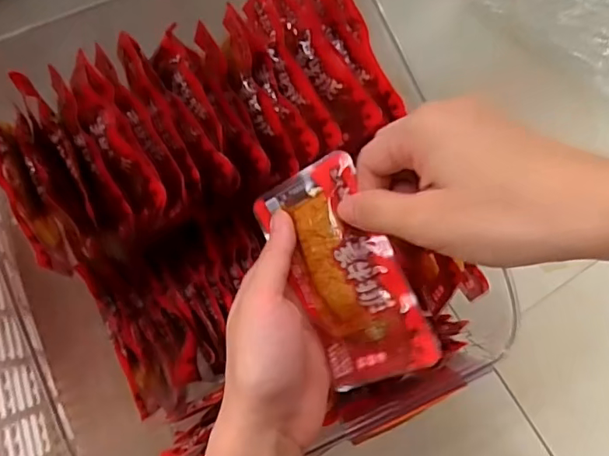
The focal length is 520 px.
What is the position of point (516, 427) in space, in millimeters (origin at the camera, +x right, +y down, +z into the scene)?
(167, 158, 412)

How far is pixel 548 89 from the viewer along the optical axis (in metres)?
0.450

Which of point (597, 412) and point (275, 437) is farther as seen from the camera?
point (597, 412)

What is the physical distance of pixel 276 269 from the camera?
0.864ft

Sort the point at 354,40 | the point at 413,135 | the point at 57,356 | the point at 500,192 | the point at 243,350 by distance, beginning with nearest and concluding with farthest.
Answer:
the point at 500,192 → the point at 413,135 → the point at 243,350 → the point at 354,40 → the point at 57,356

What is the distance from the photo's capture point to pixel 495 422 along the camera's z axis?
0.410 meters

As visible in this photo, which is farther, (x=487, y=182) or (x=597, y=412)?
(x=597, y=412)

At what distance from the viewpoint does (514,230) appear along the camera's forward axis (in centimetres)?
19.4

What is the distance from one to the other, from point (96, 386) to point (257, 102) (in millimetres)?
262

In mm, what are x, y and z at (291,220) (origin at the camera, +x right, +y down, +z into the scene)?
(-7, -4, 282)

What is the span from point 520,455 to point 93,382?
34.1cm

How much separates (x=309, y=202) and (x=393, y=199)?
6.5 cm

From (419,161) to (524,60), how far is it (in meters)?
0.305

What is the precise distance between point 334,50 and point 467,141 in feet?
0.509

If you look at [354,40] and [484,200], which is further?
[354,40]

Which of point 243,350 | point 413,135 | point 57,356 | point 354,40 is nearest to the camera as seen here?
point 413,135

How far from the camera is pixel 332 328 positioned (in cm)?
28.6

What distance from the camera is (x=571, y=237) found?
0.187 m

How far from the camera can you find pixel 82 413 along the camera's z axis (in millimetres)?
409

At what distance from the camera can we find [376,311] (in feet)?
0.872

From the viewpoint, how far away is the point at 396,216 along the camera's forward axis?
0.220 metres

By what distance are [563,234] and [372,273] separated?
0.099m

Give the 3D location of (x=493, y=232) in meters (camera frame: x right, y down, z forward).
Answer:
(0.072, 0.002, 0.198)
